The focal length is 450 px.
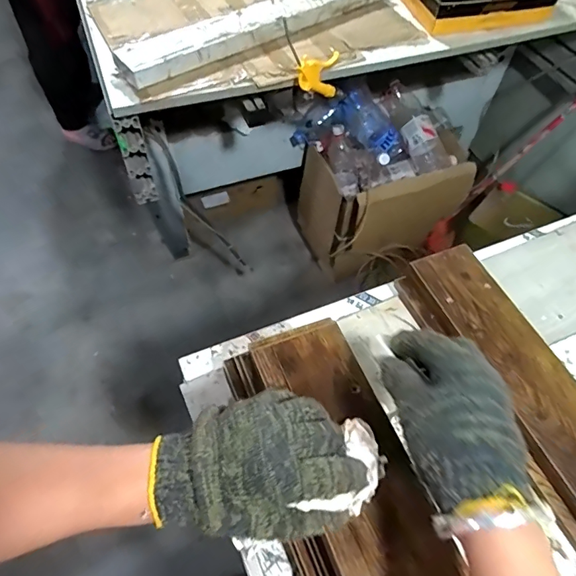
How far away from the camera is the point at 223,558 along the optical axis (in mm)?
1137

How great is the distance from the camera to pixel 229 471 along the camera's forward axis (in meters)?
0.296

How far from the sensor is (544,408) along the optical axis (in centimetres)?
46.8

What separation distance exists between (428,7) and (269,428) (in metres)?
1.072

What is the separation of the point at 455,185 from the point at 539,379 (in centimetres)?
100.5

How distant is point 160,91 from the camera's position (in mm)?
862

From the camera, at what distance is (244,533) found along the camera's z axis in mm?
299

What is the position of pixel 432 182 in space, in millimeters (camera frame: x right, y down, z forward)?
(432, -317, 1348)

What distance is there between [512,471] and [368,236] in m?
1.281

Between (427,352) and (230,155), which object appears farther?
(230,155)

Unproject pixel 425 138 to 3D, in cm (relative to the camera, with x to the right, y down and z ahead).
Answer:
(39.9, -43.6, 130.7)

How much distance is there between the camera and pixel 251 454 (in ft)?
0.970

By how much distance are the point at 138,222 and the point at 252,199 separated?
1.593 ft

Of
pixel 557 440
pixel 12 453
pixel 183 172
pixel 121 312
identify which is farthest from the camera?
pixel 121 312

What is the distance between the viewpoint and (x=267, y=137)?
140.4cm

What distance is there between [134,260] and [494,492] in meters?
1.734

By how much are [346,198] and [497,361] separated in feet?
2.976

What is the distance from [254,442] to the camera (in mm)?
299

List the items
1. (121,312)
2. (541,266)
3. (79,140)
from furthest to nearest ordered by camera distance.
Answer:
(79,140) → (121,312) → (541,266)

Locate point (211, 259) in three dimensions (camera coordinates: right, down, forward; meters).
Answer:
(-0.297, -0.112, 1.747)

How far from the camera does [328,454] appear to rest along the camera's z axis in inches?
11.94

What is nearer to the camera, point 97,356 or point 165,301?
point 97,356
